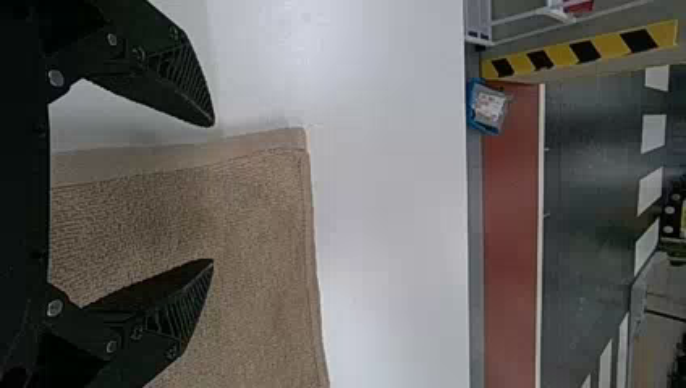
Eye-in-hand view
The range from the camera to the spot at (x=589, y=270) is 3.71 m.
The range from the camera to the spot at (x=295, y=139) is 0.27 m.
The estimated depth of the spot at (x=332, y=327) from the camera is 0.31 m.
